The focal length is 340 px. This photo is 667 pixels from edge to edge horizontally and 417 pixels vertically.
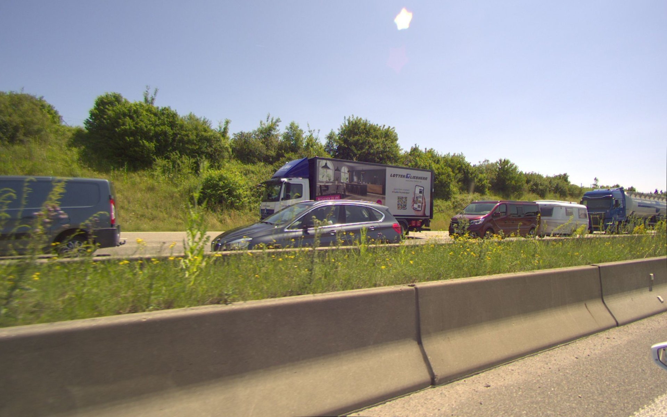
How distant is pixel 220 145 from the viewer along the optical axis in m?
29.2

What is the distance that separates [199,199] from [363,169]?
45.6ft

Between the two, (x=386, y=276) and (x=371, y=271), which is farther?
(x=371, y=271)

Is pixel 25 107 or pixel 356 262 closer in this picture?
pixel 356 262

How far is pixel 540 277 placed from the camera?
4.19 meters

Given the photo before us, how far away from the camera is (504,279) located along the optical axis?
12.7ft

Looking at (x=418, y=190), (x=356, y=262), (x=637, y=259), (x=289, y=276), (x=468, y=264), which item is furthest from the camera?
(x=418, y=190)

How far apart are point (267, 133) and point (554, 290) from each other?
3262 centimetres

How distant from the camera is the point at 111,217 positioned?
8.15m

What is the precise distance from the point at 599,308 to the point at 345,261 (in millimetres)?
3612

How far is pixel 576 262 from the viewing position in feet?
16.5

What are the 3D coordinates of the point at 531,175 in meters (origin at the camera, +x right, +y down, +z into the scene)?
(31.37, -5.47, 54.83)

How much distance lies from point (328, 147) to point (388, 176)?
20.6 m

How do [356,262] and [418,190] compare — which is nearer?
[356,262]

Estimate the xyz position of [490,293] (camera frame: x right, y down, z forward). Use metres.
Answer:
(1.64, 0.85, 3.65)

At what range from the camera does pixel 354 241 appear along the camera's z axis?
441cm

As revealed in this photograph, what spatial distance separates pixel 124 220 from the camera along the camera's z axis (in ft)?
27.3

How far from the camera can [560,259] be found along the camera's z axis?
4910 millimetres

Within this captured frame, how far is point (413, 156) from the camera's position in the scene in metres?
42.4

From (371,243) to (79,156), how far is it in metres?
27.8

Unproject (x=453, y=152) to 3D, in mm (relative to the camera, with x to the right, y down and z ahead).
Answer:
(16715, -8089, 48844)

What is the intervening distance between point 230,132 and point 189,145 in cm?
551

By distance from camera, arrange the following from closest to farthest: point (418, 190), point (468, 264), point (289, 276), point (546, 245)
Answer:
point (289, 276) < point (468, 264) < point (546, 245) < point (418, 190)
